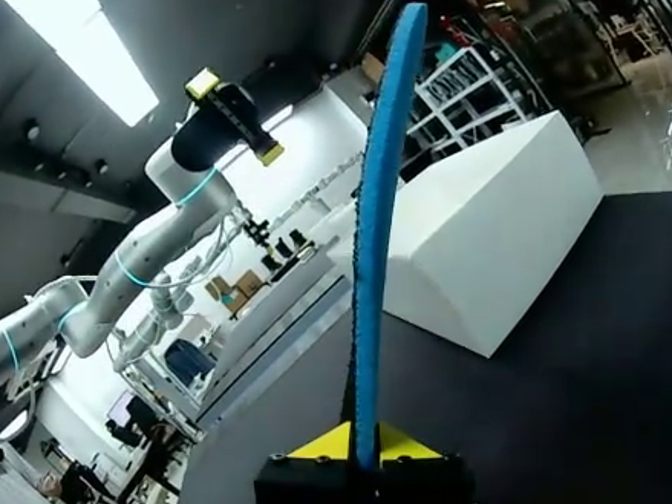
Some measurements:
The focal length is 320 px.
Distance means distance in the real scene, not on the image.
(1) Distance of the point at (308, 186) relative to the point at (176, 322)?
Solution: approx. 3.39 m
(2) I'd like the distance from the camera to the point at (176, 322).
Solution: approx. 1.54 m
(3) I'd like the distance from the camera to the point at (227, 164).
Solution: approx. 4.47 m
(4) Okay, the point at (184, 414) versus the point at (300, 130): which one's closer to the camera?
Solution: the point at (184, 414)
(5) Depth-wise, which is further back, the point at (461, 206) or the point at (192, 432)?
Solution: the point at (192, 432)
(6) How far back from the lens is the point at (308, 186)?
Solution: approx. 4.64 m
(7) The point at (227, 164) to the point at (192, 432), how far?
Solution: approx. 3.75 m
